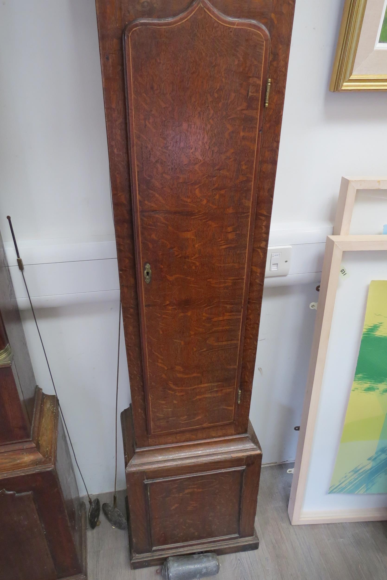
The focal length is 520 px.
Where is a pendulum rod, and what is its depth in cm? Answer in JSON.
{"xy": [93, 503], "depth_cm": 190.6}
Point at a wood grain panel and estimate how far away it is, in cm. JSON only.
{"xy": [194, 507], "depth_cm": 168.0}
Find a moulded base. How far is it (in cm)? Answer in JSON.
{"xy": [190, 496], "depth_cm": 165.4}
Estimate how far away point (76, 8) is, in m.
1.306
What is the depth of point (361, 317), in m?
1.636
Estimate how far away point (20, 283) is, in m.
1.524
